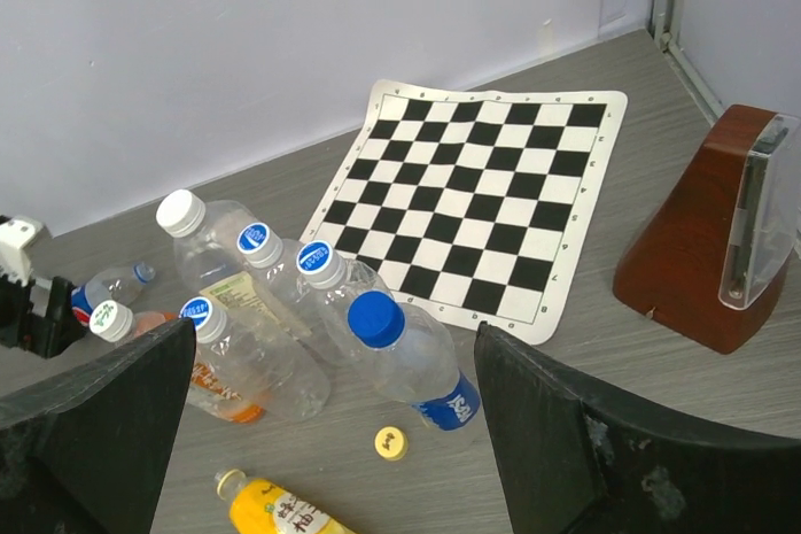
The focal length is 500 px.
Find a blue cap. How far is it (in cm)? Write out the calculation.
Location: (376, 318)
Edges: (356, 299), (396, 339)
Size in pixels = sqrt((396 - 356)**2 + (339 - 299)**2) = 57 px
Physical size ~ 3.3 cm
Depth = focal length * physical size / size in pixels = 500 * 3.3 / 57 = 28.9 cm
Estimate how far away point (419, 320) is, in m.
0.310
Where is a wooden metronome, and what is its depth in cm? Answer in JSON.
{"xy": [701, 269], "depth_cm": 36.1}
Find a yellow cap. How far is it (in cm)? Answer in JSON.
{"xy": [390, 436], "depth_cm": 47.4}
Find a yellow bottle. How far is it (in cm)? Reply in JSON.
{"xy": [279, 523], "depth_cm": 42.9}
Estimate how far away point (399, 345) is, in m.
0.296
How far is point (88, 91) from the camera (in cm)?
69.5
